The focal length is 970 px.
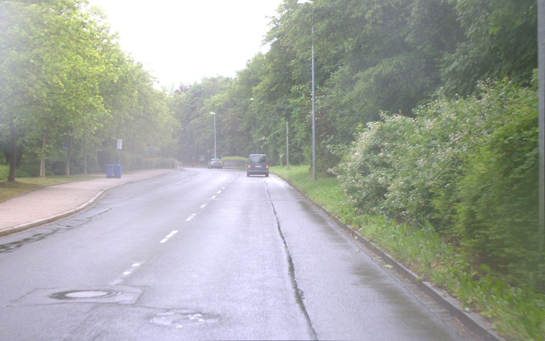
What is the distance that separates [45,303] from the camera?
10077mm

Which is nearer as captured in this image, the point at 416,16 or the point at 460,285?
the point at 460,285

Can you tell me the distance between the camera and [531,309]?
798 cm

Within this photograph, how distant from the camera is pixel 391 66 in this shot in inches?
1412

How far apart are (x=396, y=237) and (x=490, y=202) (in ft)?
18.1

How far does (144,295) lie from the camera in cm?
1044

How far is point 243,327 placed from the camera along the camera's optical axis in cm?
878

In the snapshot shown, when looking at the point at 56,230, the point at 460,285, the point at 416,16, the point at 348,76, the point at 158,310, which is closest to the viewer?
the point at 158,310

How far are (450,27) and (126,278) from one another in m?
23.6

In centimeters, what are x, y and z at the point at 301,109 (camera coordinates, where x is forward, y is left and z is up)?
(5442, -174, 317)

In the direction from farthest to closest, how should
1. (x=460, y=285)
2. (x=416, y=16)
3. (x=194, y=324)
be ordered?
(x=416, y=16), (x=460, y=285), (x=194, y=324)

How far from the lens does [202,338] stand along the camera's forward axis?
8191 millimetres

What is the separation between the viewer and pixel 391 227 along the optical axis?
646 inches

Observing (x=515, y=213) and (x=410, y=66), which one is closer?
(x=515, y=213)

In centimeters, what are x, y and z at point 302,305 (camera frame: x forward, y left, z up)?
(1002, -33, -141)

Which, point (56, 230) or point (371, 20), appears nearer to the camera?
point (56, 230)

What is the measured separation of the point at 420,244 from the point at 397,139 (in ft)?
28.9

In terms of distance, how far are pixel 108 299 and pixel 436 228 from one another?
5.93 metres

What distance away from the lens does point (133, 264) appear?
13.6 m

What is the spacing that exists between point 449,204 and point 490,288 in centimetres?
431

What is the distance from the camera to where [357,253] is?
1551 centimetres

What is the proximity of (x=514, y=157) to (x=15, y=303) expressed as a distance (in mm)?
5261

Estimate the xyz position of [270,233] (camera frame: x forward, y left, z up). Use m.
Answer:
(19.29, 0.01, -1.31)
